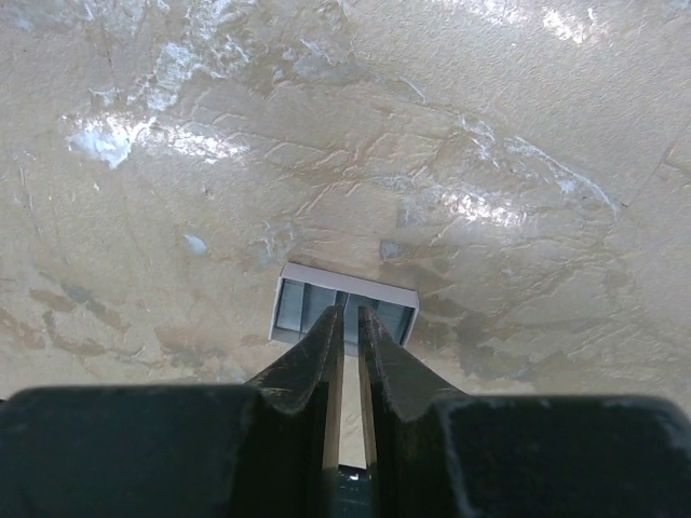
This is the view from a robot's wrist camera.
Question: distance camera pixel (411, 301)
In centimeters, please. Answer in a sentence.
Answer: Pixel (411, 301) is at a depth of 16.3 centimeters.

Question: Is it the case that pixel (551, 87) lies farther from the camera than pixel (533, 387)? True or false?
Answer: False.

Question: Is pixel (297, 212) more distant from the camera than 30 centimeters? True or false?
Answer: False.

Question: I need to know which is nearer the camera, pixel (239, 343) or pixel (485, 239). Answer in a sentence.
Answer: Depth-wise, of pixel (239, 343) and pixel (485, 239), the nearer is pixel (485, 239).

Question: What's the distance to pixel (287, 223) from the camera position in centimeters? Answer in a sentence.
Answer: The z-distance from the camera to pixel (287, 223) is 16.2 centimeters.

